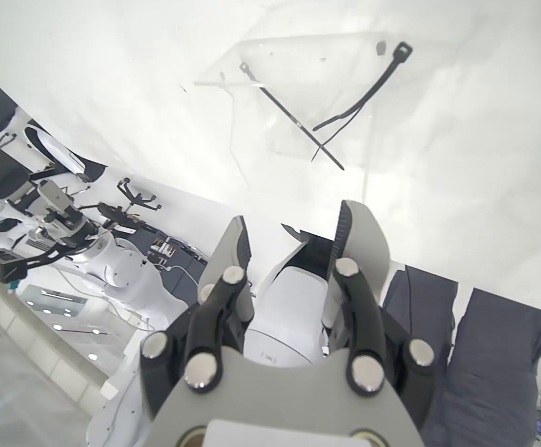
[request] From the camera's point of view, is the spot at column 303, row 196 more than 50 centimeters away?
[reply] no
